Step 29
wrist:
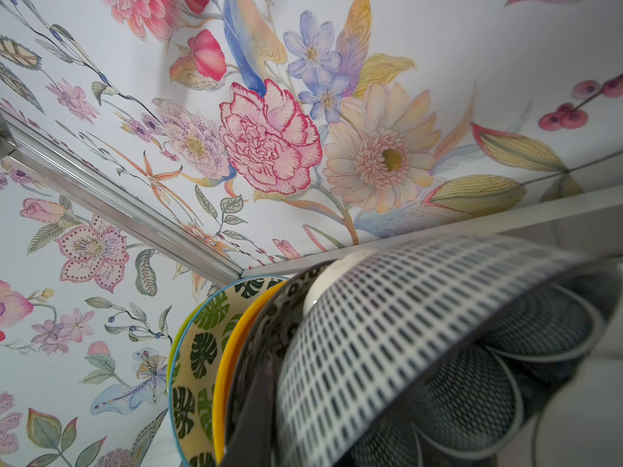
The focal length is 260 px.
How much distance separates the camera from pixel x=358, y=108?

22.0 centimeters

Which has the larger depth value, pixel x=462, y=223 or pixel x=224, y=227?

pixel x=224, y=227

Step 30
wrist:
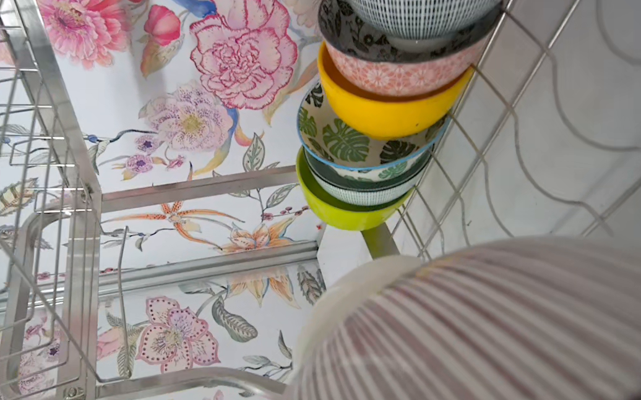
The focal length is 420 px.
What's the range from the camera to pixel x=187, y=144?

58.9 centimeters

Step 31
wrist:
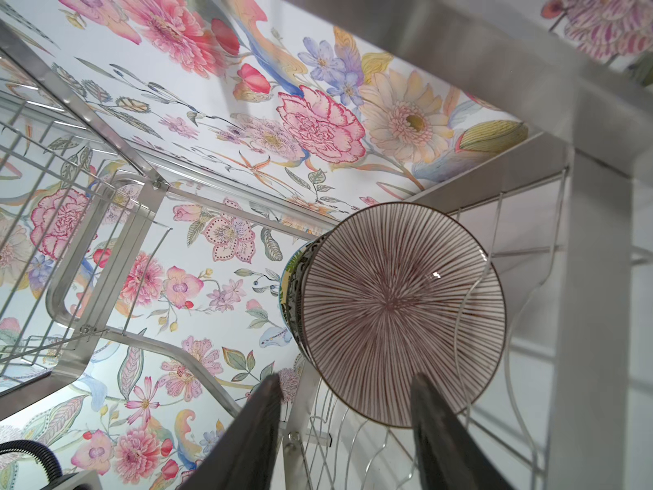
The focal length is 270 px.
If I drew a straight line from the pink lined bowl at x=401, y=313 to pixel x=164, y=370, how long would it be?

78.9 centimeters

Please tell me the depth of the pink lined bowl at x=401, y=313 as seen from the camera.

18.3 centimeters

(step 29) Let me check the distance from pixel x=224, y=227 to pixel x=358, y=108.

38.7 centimeters

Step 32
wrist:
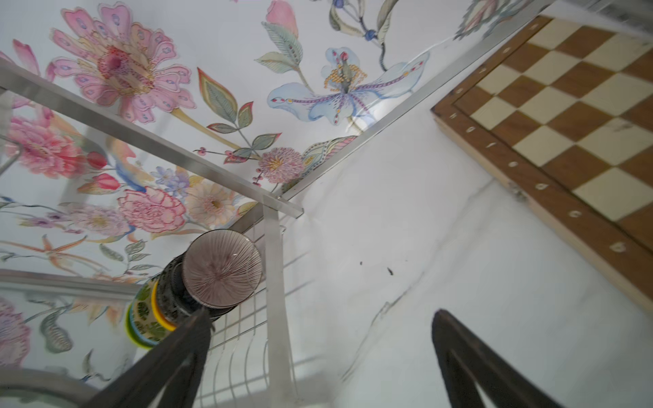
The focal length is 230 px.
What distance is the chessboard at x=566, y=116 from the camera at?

17.7 centimeters

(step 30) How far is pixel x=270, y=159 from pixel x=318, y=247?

28.6 centimeters

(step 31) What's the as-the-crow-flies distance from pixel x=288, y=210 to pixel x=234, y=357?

41.0 centimeters

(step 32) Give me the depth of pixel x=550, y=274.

17.3 centimeters

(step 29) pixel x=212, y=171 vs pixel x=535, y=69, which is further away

pixel x=212, y=171

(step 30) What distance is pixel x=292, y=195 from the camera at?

75.0 centimeters

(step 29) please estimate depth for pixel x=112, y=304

54.6 centimeters

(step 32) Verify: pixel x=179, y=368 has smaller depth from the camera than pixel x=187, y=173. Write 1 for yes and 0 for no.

1

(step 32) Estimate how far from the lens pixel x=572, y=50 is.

19.0 centimeters

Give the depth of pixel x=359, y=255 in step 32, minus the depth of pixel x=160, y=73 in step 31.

-9.0 centimeters

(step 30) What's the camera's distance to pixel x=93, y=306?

33.7 centimeters

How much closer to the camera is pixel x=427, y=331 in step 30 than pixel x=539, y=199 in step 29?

15.1 centimeters

